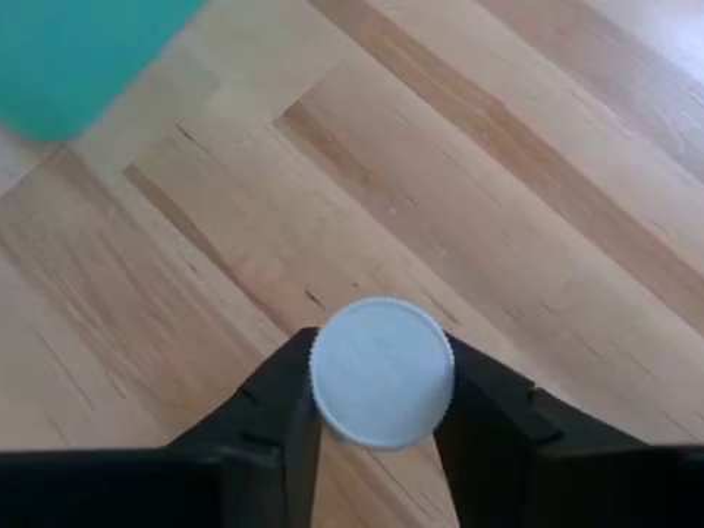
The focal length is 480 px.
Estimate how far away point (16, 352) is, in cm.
14.2
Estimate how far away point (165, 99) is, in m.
0.163
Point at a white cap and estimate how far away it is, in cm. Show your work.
Pixel: (382, 374)
Endpoints: (382, 298), (382, 448)
Size in the image = 448 - 298 = 150 px
Real size ≈ 2.6 cm
Distance = focal length · real size / size in the image = 480 · 2.6 / 150 = 8.3 cm
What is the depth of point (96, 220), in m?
0.153
